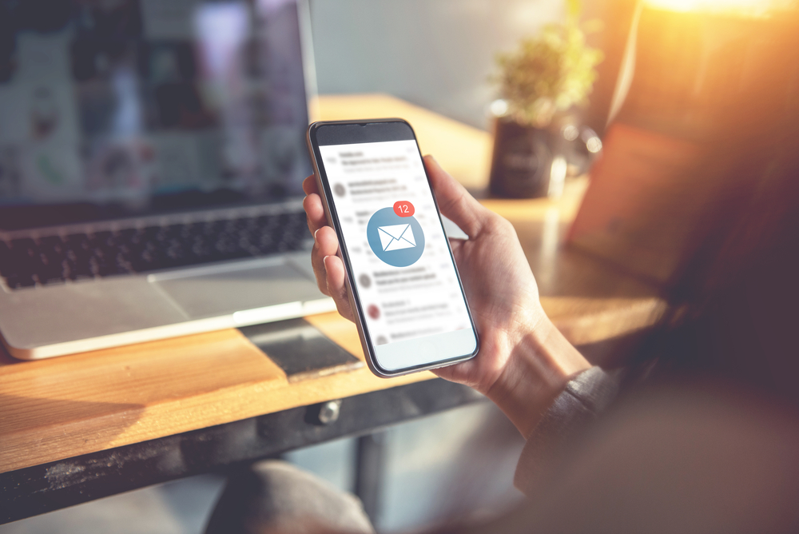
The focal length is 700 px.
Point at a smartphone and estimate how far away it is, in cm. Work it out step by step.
Pixel: (392, 245)
Endpoints: (349, 121), (433, 368)
Size in the image = sqrt((433 - 349)^2 + (368 - 121)^2) = 261 px
True size: about 15.4 cm
Distance from the camera = focal length * true size / size in the image = 700 * 15.4 / 261 = 41.3 cm
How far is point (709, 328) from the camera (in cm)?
27.8
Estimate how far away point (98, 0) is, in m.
0.558
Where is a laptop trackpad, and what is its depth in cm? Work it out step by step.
Pixel: (236, 288)
Endpoints: (156, 284), (316, 284)
Size in the image = 316 - 156 = 160 px
True size: about 10.8 cm
Distance from the camera = focal length * true size / size in the image = 700 * 10.8 / 160 = 47.3 cm
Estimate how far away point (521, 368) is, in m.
0.447
